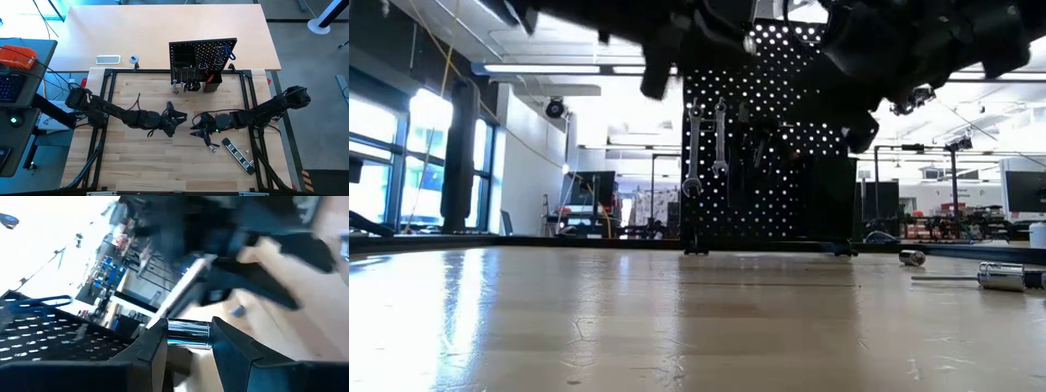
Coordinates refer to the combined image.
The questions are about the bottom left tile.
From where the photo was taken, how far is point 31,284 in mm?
3556

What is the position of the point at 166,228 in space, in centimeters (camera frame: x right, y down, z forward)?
(-0.7, -5.5, 14.5)

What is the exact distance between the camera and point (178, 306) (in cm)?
63.3

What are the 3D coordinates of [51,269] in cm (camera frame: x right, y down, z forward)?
(-270.2, -56.3, 382.6)

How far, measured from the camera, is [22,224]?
10.783 ft

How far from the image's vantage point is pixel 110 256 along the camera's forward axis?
14.125 ft

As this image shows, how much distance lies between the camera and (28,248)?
3433mm

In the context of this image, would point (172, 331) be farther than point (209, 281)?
No

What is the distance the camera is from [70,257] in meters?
4.000

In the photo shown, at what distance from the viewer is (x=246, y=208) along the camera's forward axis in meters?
0.130

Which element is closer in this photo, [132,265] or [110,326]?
[110,326]

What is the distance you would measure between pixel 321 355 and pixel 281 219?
0.638 ft

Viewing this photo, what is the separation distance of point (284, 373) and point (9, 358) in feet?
1.269

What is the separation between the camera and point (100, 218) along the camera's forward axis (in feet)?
13.523

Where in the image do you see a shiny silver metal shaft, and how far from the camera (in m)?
(187, 331), 0.102 m

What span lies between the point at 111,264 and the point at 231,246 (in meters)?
4.516

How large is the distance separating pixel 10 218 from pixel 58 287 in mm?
1495

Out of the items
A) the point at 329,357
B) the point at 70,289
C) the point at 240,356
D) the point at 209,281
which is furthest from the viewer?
the point at 70,289
